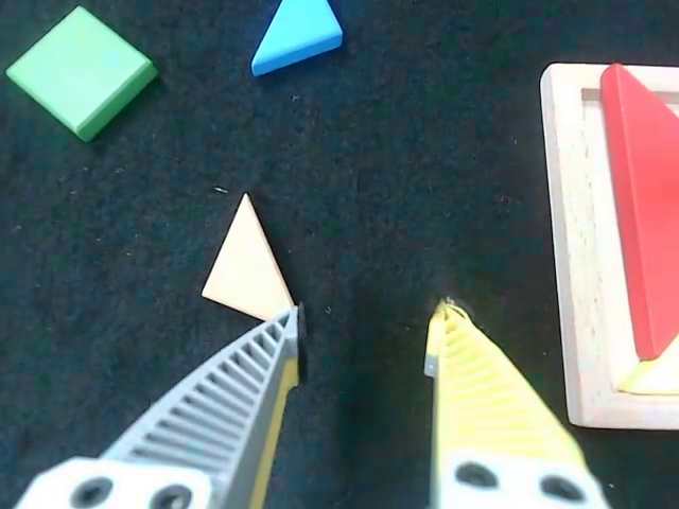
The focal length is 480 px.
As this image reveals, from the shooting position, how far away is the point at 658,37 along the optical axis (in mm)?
175

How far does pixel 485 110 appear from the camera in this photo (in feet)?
0.553

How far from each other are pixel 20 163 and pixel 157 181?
0.047 m

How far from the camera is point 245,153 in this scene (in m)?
0.165

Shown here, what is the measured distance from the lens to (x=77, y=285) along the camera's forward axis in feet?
0.505

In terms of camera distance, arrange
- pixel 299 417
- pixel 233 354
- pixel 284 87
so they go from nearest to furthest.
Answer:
pixel 233 354, pixel 299 417, pixel 284 87

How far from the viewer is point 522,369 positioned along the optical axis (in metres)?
0.150

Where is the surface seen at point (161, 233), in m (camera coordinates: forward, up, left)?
(0.158, 0.005, 0.054)

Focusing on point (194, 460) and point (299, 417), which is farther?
point (299, 417)

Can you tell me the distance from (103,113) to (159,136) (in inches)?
0.73

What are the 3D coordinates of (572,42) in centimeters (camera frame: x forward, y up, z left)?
(17.4, 7.4, -8.8)

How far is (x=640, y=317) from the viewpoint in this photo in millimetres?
147

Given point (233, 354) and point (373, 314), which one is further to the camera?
point (373, 314)

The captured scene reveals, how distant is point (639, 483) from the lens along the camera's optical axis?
0.462ft

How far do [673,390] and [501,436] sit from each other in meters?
0.091

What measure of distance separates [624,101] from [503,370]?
0.351 ft

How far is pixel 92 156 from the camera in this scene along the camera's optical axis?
164mm
